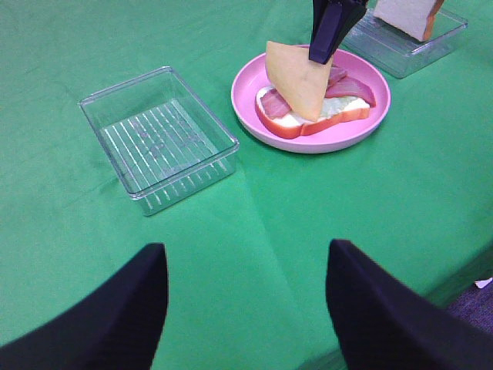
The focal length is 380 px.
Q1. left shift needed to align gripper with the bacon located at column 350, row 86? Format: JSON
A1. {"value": false}

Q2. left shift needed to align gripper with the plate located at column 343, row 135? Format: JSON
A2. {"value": false}

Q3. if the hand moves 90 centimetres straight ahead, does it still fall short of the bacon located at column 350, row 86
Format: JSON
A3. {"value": false}

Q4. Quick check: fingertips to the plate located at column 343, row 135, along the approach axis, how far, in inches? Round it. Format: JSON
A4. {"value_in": 15}

